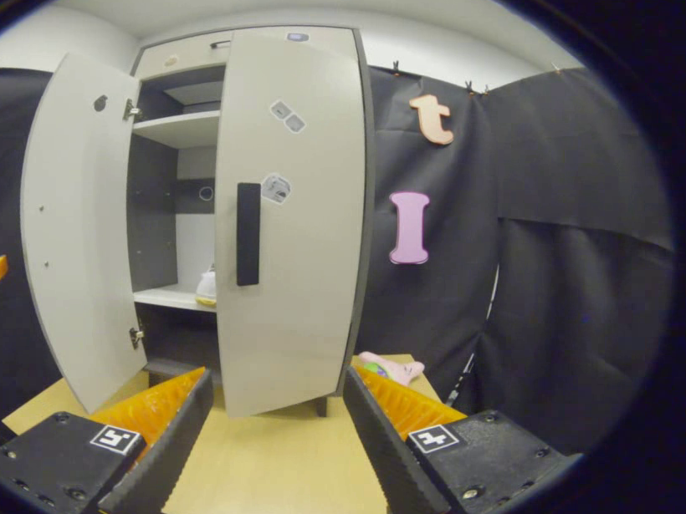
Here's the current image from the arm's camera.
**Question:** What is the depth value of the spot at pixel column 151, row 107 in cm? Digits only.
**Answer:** 42.5

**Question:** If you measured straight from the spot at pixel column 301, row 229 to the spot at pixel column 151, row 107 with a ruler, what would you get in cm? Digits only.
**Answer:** 52.7

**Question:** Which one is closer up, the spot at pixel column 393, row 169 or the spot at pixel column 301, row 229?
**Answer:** spot at pixel column 301, row 229

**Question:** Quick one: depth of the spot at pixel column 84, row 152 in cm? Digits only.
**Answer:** 25.2

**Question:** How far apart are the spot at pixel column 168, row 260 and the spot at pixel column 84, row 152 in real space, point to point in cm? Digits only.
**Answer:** 46.3

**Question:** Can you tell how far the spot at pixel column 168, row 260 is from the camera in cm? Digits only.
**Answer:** 64.8

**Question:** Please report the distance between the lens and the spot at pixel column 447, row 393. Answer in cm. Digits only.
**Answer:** 119.7

